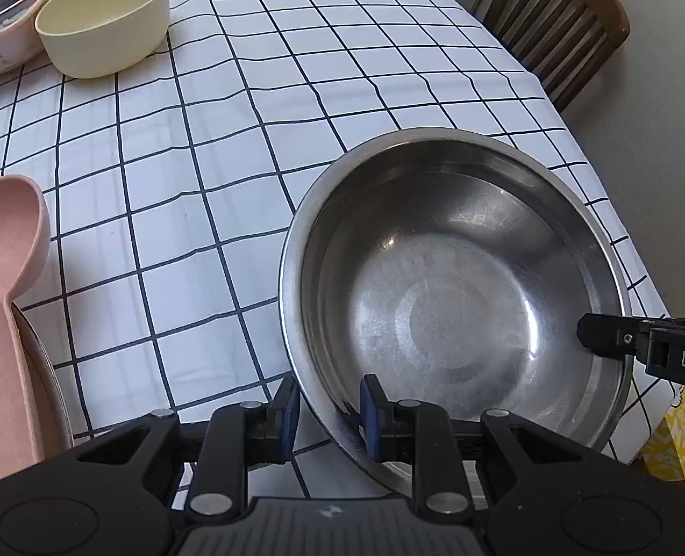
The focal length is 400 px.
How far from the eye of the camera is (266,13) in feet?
0.998

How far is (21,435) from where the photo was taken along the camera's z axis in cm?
13.0

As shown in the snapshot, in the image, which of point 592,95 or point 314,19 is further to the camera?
point 592,95

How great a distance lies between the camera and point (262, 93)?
0.261 m

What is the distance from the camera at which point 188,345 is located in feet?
0.623

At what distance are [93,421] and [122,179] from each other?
144mm

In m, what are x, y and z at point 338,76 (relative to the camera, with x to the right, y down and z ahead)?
(-0.002, -0.155, 0.282)

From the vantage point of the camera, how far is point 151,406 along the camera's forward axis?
175mm

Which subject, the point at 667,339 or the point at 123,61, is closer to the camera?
the point at 667,339

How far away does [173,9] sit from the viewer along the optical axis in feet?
0.949

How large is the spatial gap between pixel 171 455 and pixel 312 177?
193 millimetres

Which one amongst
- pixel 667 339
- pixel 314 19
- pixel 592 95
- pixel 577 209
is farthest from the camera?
pixel 592 95

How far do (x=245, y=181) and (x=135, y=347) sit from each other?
0.376 feet

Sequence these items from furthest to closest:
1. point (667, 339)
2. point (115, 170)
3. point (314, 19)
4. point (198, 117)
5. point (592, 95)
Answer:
point (592, 95)
point (314, 19)
point (198, 117)
point (115, 170)
point (667, 339)

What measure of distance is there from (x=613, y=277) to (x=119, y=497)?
228 mm

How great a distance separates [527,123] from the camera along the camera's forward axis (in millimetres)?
307

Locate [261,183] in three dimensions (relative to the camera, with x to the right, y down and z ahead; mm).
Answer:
(-48, -56, 233)

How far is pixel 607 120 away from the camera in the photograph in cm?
77.5

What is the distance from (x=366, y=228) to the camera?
0.203 m

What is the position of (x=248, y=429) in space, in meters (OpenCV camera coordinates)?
(-0.023, 0.038, 0.094)

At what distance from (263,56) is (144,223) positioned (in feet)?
0.548

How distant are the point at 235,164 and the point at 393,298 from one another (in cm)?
12.6

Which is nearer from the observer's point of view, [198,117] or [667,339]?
[667,339]
